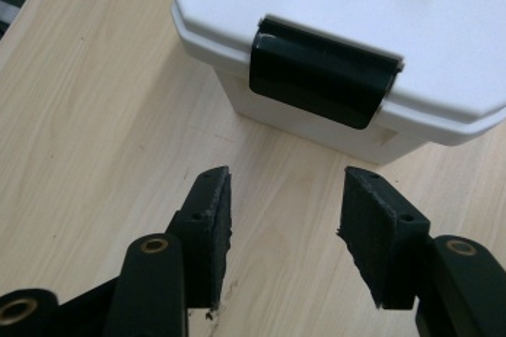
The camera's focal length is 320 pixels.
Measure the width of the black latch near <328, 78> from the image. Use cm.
3.5 centimeters
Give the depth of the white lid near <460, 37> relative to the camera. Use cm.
14.5 centimeters
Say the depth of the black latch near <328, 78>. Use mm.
149 millimeters
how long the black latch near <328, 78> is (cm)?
6.5 centimeters
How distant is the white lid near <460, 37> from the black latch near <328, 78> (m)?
0.063 meters
